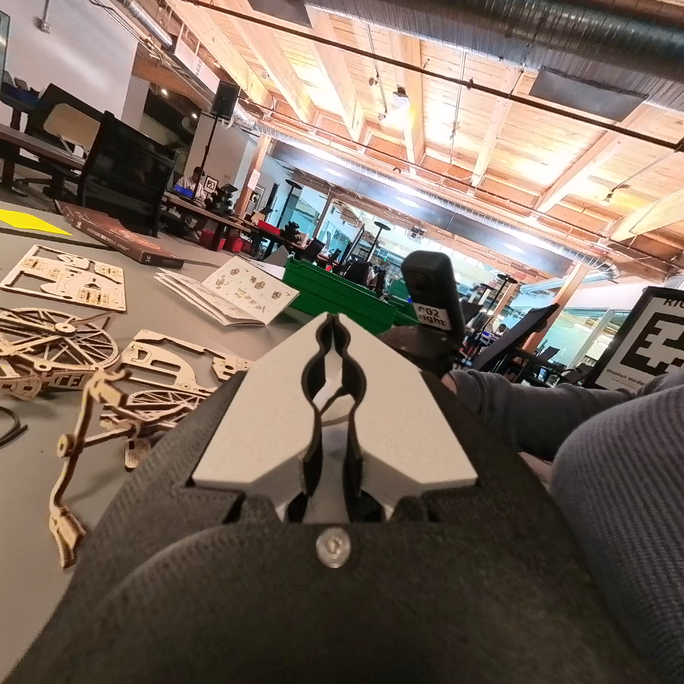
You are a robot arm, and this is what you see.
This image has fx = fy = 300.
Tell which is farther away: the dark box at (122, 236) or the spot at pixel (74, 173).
spot at pixel (74, 173)
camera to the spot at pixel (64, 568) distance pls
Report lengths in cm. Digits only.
10.8
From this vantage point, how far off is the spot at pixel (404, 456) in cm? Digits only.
6.9
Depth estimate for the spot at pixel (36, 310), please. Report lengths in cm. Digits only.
20.9
